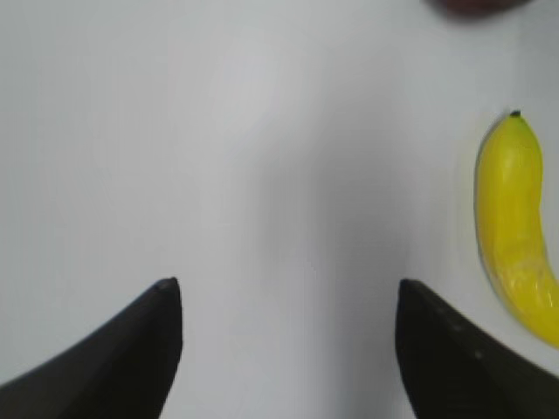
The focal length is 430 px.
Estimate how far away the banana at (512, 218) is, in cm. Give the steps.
True span ≈ 13.6 cm
Endpoints: (500, 120), (526, 329)
Apparent span = √((526 − 500)² + (329 − 120)²) = 211 px
Distance from the camera = focal length × true span ÷ apparent span = 430 × 13.6 ÷ 211 = 27.7 cm
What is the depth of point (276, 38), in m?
0.270
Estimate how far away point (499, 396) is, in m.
0.067
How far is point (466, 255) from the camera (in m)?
0.296
